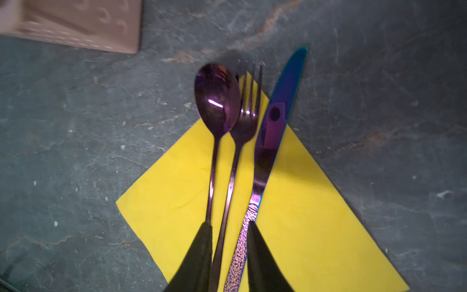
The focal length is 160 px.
The gap from the gripper tips to the dark purple spoon at (218,97) is around 8.4 cm.
Measured from the fingertips in the gripper frame, the fork at (242,133) lies 1.3 cm right, 2.9 cm up and 6.5 cm forward.
Considering the knife at (268,140) and the yellow paper napkin at (329,258), the one nearest the gripper tips turns out to be the knife.
